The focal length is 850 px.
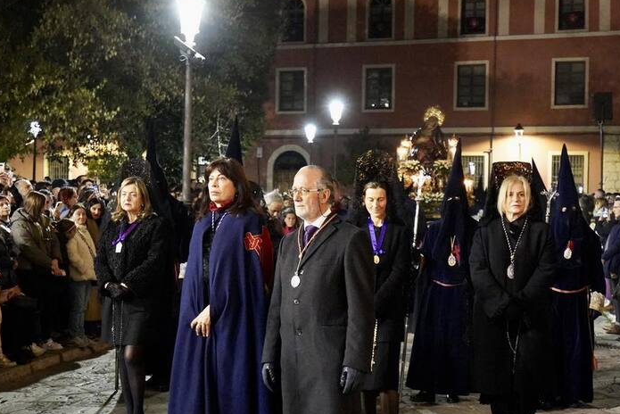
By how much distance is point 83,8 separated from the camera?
18.1m

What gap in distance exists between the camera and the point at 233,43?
2537cm

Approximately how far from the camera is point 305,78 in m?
39.5

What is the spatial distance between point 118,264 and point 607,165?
32.1m

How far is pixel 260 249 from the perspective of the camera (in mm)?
5046

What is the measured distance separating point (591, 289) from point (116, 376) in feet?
15.0

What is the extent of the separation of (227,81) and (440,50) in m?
14.5

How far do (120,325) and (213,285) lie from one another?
72.8 inches

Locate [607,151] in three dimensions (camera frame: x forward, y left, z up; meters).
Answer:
(35.46, -12.45, 2.34)

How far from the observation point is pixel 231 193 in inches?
201

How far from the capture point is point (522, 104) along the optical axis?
36742mm

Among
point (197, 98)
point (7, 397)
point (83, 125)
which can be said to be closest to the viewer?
point (7, 397)

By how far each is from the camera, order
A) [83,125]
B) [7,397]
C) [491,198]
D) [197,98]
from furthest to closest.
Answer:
[197,98], [83,125], [7,397], [491,198]

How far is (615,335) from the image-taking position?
12.7 m

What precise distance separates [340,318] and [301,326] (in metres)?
0.21

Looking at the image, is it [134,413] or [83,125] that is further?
[83,125]

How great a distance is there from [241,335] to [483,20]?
3431 centimetres

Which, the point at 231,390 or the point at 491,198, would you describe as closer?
the point at 231,390

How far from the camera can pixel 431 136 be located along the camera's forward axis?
23.3m

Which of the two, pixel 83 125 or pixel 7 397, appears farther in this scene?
pixel 83 125

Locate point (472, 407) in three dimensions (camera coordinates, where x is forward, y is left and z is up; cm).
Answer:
(780, -151, -186)

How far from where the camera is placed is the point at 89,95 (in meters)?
17.8

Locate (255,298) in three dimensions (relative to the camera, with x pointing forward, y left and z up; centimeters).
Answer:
(498, 32, -54)
